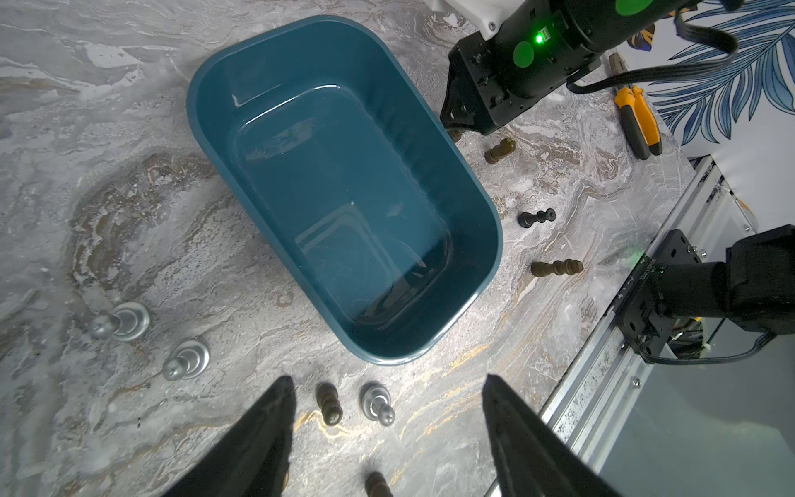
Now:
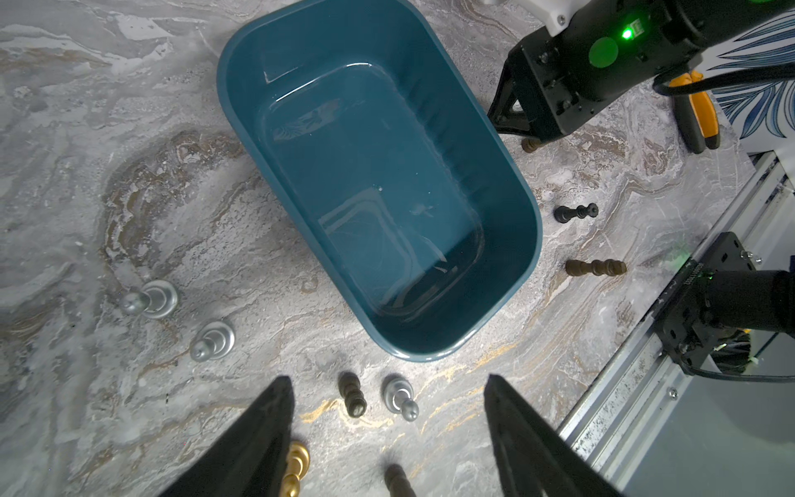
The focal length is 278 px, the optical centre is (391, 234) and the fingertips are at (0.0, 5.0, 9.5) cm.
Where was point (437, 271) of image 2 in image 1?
[413, 276]
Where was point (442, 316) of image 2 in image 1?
[416, 321]
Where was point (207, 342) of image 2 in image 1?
[180, 360]
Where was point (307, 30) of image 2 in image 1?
[275, 57]
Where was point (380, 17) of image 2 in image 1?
[345, 44]
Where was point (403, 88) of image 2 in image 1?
[370, 108]
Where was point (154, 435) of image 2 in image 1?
[125, 461]
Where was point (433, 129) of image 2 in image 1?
[400, 144]
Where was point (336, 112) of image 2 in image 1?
[312, 130]
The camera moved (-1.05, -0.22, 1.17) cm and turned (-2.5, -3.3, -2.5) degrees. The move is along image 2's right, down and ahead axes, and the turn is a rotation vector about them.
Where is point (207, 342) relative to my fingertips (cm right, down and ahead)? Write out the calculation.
In image 1: (180, 360)
Lens distortion: small
With the camera's turn undone = (180, 360) rotated by (2.5, 3.3, 2.5) degrees = (203, 333)
Shift in y = 333 - 342 = -9 px, too small to triangulate
Depth: about 19.1 cm
Right of the camera: about -12.7 cm
Down from the camera: about 7.0 cm
From the fingertips = (right, down, depth) - fingertips = (-12.7, 7.0, 19.1) - (0.0, 5.0, 9.5) = (-12.7, 2.0, 9.6) cm
Between the fingers? no
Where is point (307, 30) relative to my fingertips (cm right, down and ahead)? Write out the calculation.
In image 1: (275, 57)
Lens distortion: small
With the camera's turn undone = (275, 57) rotated by (2.5, 3.3, 2.5) degrees = (298, 39)
Shift in x = 298 - 307 = -9 px, too small to triangulate
Depth: about 20.6 cm
Right of the camera: about -6.2 cm
Down from the camera: about -14.1 cm
From the fingertips = (right, down, depth) - fingertips = (-6.2, -14.1, 20.6) - (0.0, 5.0, 9.5) = (-6.2, -19.1, 11.1) cm
Between the fingers? no
